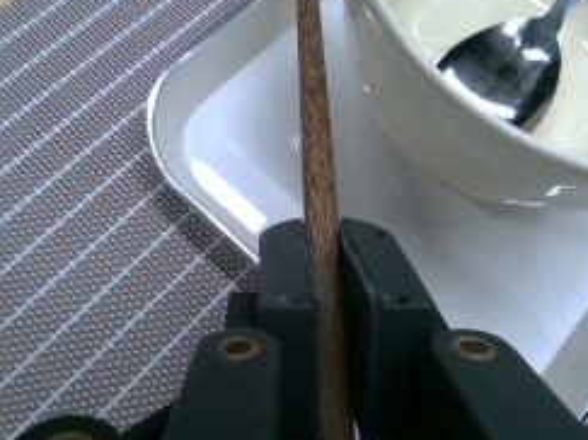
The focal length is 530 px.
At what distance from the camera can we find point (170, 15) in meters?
0.19

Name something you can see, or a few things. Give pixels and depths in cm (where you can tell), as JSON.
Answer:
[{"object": "white square tray", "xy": [248, 155], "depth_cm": 17.0}, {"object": "thin brown wooden chopstick", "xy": [313, 126]}, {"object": "cream bowl", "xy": [584, 126], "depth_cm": 17.5}, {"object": "metal spoon", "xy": [521, 47], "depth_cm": 15.5}]

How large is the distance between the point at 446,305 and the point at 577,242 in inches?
1.97

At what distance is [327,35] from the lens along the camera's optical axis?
0.19m

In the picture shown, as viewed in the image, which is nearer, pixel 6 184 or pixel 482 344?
pixel 482 344

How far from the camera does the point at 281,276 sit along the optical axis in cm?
8.5

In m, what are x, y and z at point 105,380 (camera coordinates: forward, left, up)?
(0.145, 0.053, -0.045)

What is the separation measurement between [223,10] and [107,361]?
12.6 centimetres

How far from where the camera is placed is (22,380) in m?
0.14

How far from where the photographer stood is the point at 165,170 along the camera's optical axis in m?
0.15

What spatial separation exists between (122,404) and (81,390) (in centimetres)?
1.2

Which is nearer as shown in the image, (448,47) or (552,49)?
(552,49)

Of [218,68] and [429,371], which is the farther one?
[218,68]

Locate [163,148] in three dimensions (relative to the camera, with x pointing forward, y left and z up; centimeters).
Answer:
(15.5, 3.9, 2.1)

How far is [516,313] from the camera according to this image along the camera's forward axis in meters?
0.16

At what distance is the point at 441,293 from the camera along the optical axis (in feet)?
0.53

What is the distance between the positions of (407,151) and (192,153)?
0.07 metres

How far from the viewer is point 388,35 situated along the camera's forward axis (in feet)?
0.37
